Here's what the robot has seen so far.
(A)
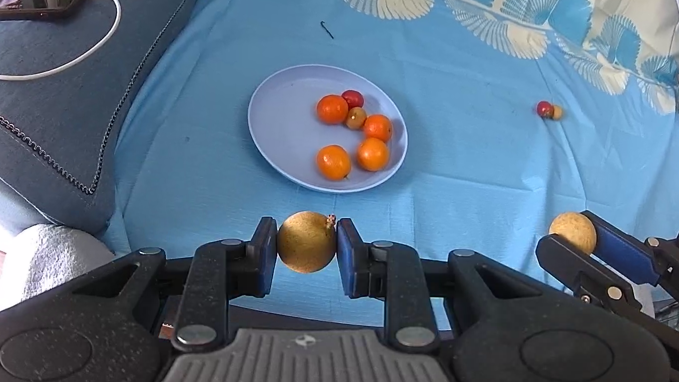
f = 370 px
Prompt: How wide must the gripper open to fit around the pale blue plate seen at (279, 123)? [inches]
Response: 7.7 in.

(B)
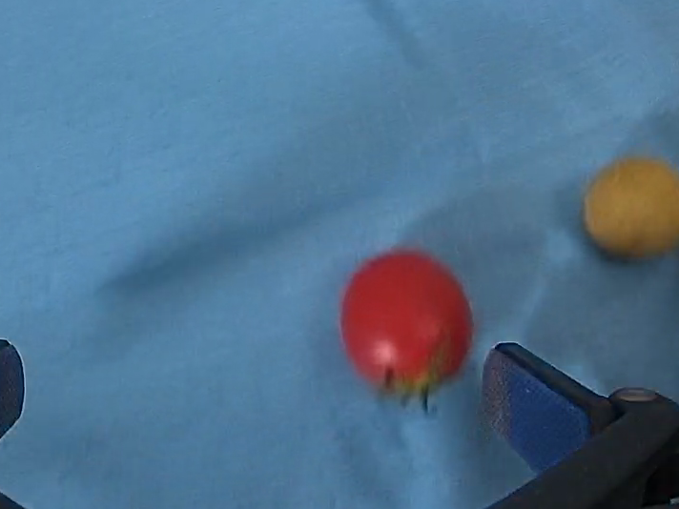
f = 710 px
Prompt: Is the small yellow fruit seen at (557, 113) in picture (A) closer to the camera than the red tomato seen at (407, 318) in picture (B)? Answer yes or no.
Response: No.

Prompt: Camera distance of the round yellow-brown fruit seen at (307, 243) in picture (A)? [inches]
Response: 5.1 in.

